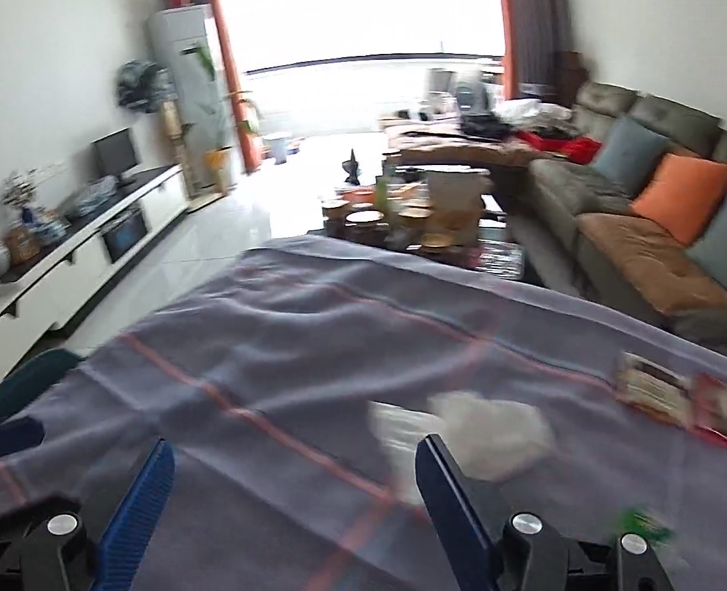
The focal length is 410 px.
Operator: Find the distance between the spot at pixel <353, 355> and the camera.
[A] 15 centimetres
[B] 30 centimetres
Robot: [B] 30 centimetres
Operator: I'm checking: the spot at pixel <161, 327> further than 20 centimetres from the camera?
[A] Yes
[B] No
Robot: [A] Yes
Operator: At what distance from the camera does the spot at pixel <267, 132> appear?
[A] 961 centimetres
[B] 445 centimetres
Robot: [B] 445 centimetres
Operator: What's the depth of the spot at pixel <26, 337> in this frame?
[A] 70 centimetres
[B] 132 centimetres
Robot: [B] 132 centimetres
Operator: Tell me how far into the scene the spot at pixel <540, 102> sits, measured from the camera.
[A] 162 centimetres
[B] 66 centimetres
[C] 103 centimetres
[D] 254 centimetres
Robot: [D] 254 centimetres
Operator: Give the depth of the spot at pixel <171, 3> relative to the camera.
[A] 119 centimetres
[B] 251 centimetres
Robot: [B] 251 centimetres
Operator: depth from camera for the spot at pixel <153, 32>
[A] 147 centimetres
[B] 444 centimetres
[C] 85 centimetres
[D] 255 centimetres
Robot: [D] 255 centimetres
